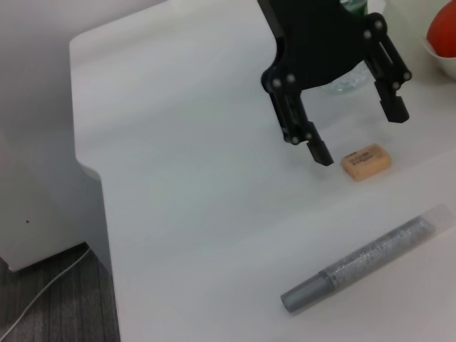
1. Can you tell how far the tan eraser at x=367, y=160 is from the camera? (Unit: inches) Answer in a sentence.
Measured from the camera, the tan eraser at x=367, y=160 is 13.6 inches away.
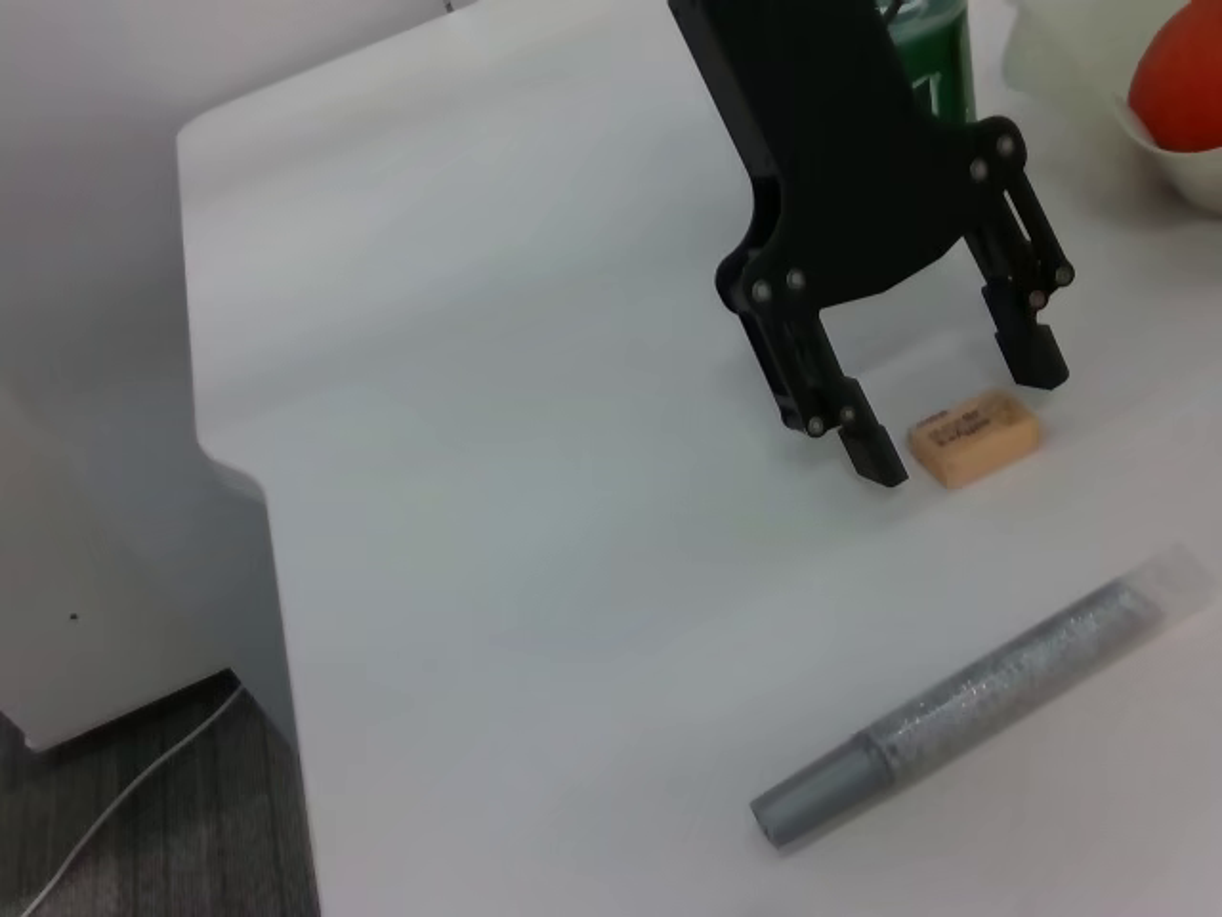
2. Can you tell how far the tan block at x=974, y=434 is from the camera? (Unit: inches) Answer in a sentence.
Measured from the camera, the tan block at x=974, y=434 is 13.5 inches away.
